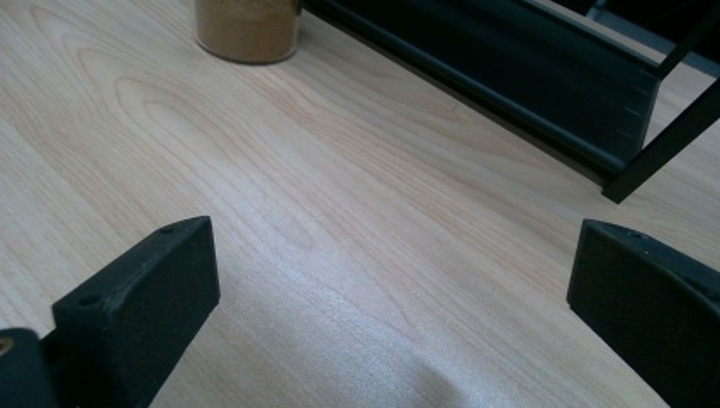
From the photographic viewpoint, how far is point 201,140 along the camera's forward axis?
11.2 cm

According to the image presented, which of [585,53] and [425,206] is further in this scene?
[585,53]

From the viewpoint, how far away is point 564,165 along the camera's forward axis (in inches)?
5.73

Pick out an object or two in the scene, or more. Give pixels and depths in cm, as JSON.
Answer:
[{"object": "jar", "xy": [247, 28], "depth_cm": 13.2}]

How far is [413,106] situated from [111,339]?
0.13m

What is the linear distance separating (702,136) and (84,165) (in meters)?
0.27

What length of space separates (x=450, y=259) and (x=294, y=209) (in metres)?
0.05

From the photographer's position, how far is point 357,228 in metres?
0.10

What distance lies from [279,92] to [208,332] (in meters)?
0.09

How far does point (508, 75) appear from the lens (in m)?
0.17

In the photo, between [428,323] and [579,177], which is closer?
[428,323]

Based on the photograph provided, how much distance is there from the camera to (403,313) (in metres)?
0.09

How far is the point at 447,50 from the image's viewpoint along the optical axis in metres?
0.17

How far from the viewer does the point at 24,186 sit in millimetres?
89

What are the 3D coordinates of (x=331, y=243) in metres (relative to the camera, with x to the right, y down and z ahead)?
(-0.007, 0.011, 0.098)

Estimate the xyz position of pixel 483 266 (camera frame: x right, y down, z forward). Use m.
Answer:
(0.035, 0.018, 0.104)

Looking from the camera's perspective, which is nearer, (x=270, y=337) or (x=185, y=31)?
(x=270, y=337)

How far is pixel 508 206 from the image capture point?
0.12 meters
